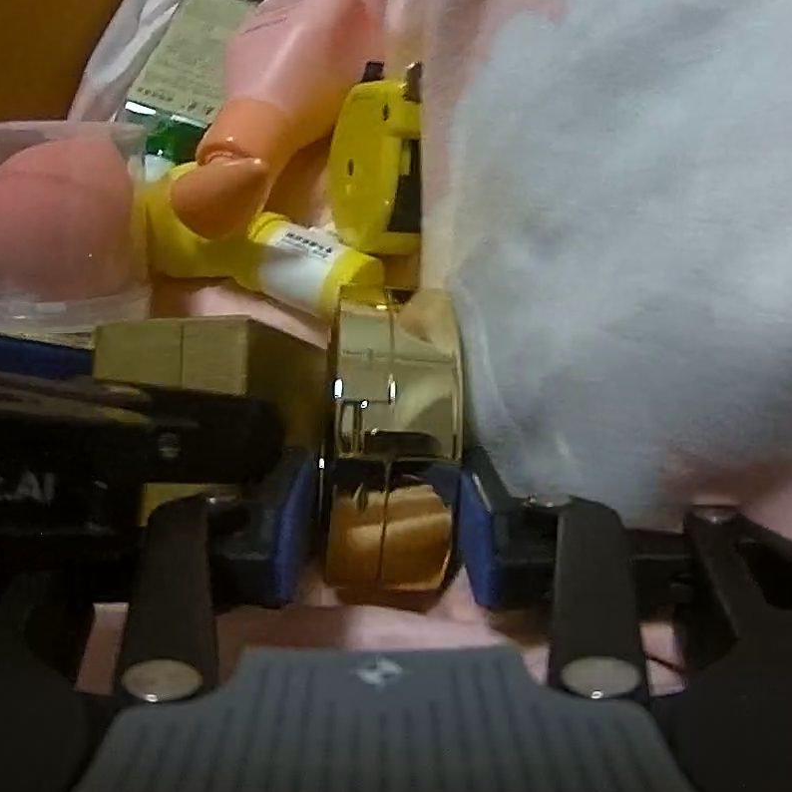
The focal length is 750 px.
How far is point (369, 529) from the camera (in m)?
0.122
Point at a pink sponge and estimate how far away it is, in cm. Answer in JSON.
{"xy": [54, 206], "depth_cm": 19.1}
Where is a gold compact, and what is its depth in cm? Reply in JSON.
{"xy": [397, 341], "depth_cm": 14.6}
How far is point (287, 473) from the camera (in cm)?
11.8
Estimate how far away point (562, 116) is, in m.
0.127
